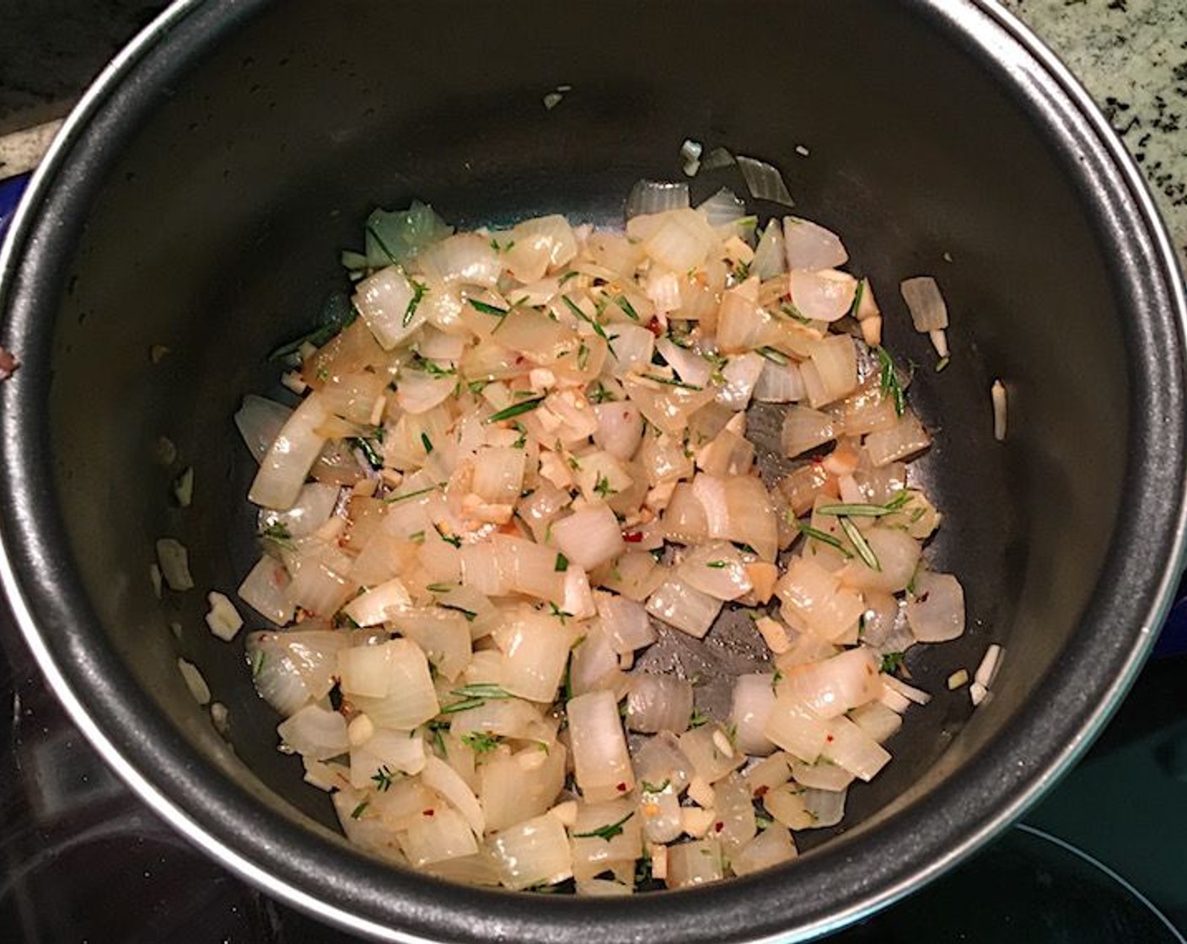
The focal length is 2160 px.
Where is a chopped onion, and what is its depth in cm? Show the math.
Location: (936, 608)
Edges: (934, 572), (937, 641)
Span in the image = sqrt((937 - 934)^2 + (641 - 572)^2) = 69 px
Real span: about 1.4 cm
Distance = focal length * real span / span in the image = 2160 * 1.4 / 69 = 43.8 cm
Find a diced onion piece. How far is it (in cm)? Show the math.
Location: (290, 456)
Edges: (265, 507), (319, 398)
Span in the image = sqrt((319 - 265)^2 + (507 - 398)^2) = 122 px
Real span: about 2.6 cm
Distance = focal length * real span / span in the image = 2160 * 2.6 / 122 = 46.0 cm
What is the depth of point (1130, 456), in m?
0.380
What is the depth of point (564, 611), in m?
0.446
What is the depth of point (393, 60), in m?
0.438
